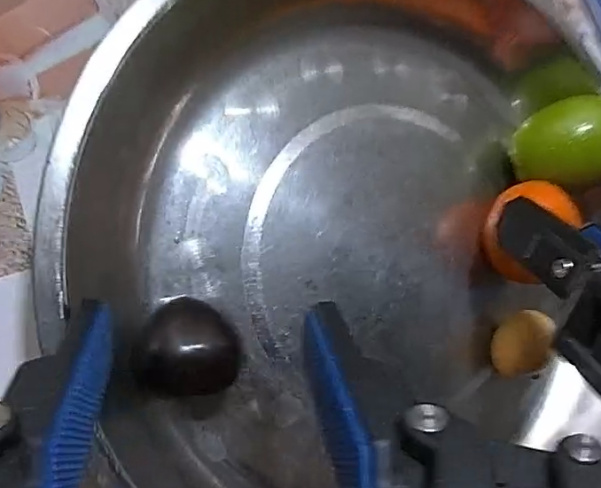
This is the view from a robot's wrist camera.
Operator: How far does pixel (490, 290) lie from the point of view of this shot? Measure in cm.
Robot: Approx. 20.4 centimeters
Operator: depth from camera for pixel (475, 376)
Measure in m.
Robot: Approx. 0.198 meters
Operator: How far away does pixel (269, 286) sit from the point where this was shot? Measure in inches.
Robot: Approx. 6.8 inches
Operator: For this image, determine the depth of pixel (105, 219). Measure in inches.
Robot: Approx. 5.5 inches
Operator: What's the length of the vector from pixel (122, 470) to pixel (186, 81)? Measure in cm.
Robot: Approx. 11.3 centimeters
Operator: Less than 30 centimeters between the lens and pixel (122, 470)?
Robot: Yep
